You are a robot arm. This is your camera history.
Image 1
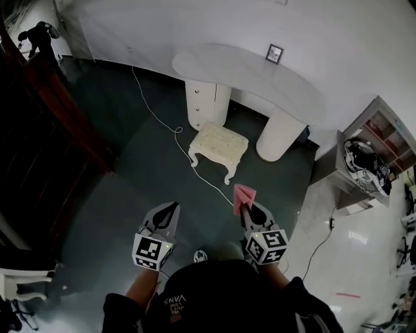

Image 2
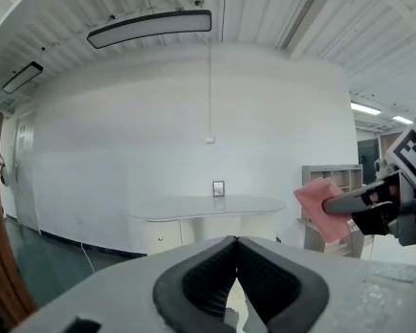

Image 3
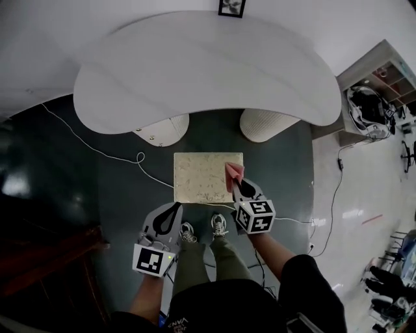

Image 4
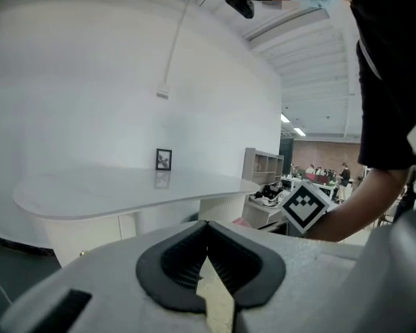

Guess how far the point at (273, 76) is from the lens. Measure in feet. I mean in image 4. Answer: 5.5 feet
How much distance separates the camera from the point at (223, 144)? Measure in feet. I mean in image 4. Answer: 3.9 feet
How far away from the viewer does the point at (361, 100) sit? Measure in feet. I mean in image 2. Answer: 6.3 feet
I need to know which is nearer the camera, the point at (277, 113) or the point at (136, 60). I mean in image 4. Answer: The point at (136, 60)
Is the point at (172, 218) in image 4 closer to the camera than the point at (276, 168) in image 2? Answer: Yes
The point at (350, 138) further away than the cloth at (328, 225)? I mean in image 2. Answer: Yes
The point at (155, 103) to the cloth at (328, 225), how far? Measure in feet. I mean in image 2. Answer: 5.6 feet
